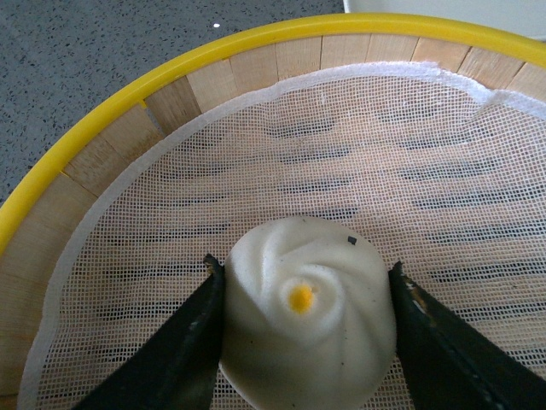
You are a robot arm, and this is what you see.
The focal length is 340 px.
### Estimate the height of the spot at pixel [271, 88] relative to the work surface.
Its height is 43mm.

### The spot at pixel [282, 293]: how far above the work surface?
Its height is 66mm.

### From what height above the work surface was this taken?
It's 145mm up.

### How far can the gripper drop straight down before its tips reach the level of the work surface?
The tips are 43mm up.

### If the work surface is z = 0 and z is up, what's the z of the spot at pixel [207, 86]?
Its height is 52mm.

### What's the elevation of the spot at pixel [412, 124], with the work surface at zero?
Its height is 32mm.

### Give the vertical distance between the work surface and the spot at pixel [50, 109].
Its height is 0mm.

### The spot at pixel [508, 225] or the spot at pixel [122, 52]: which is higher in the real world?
It's the spot at pixel [508, 225].

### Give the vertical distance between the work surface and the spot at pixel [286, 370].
Its height is 62mm.

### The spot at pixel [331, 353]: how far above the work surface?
Its height is 63mm.

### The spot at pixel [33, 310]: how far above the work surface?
Its height is 46mm.

